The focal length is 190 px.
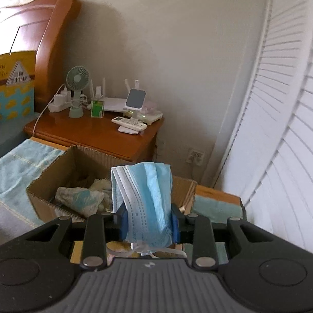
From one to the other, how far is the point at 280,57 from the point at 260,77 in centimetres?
17.9

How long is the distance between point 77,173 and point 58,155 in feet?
0.356

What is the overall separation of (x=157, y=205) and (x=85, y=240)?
63 mm

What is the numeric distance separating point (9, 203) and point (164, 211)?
0.312 meters

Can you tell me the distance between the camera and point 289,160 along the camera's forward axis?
25.5cm

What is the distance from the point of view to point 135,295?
0.041 meters

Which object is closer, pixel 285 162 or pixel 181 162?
pixel 285 162

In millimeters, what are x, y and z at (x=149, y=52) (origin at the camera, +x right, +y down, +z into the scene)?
(-27, -467, 767)

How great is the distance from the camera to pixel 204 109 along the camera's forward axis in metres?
0.839

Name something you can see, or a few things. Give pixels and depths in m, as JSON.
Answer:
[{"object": "masks", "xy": [146, 202], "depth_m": 0.124}, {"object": "cardboard box", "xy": [54, 176], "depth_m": 0.280}]

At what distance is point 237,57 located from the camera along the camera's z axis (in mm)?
687

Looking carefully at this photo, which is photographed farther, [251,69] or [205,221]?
[251,69]

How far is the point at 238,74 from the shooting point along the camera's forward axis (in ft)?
2.346

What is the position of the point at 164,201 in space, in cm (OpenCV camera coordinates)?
(0.5, 3.0, 12.5)

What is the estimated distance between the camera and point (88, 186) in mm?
318

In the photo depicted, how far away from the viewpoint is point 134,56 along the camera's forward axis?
31.08 inches

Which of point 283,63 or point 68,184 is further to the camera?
point 283,63

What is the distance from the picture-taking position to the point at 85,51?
811 mm
